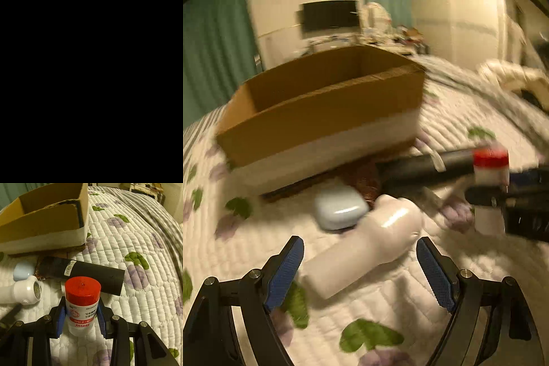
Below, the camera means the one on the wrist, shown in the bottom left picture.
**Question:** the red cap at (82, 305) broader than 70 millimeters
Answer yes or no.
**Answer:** No

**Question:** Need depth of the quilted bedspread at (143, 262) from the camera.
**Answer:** 145 millimeters

